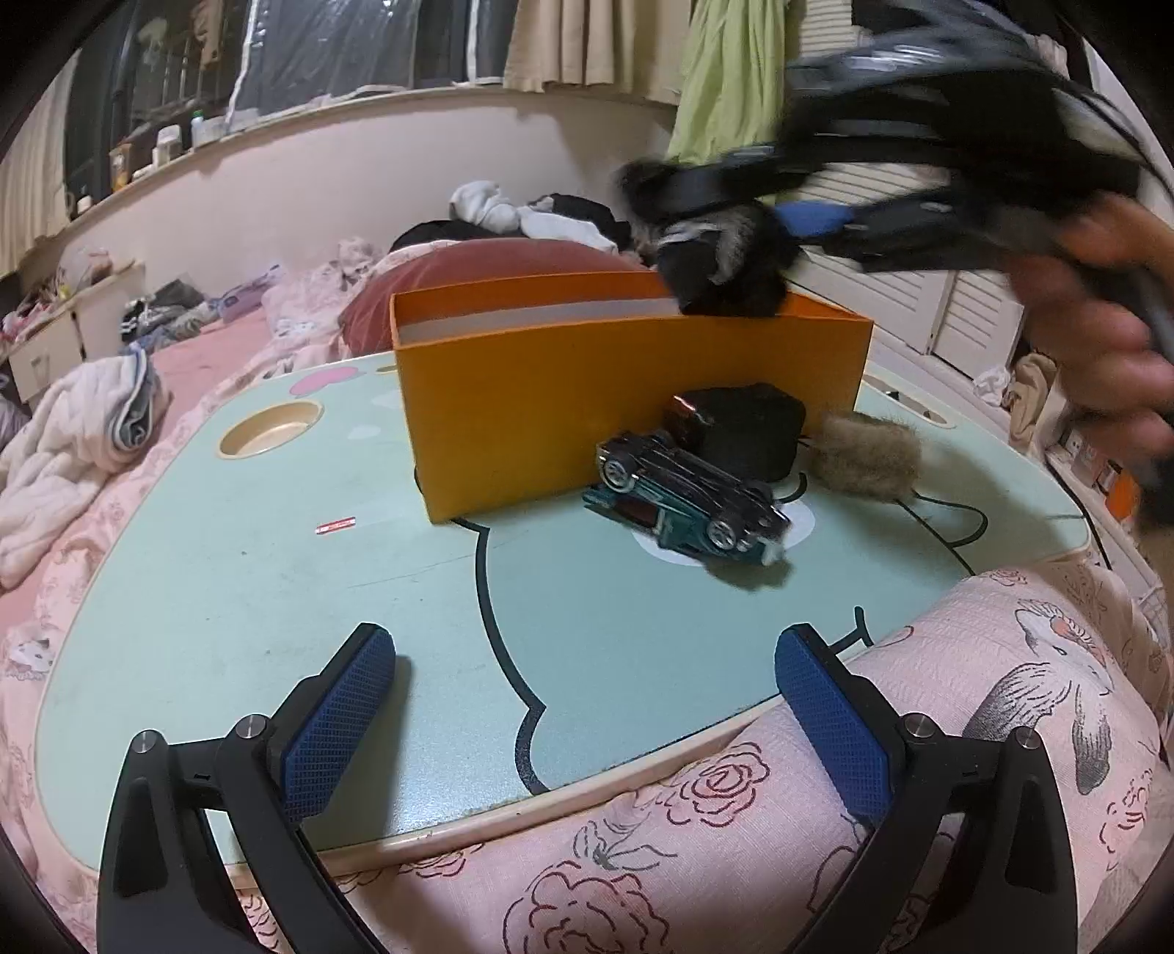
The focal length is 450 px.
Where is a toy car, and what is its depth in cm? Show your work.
Location: (698, 511)
Opposite edges: (665, 547), (709, 464)
Size in pixels = sqrt((709 - 665)**2 + (547 - 464)**2) = 94 px
Physical size ~ 3.1 cm
Depth = focal length * physical size / size in pixels = 450 * 3.1 / 94 = 14.8 cm
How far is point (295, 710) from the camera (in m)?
0.068
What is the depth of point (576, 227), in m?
0.980
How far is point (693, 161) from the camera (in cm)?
84.8
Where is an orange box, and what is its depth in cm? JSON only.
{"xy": [515, 372], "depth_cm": 14.2}
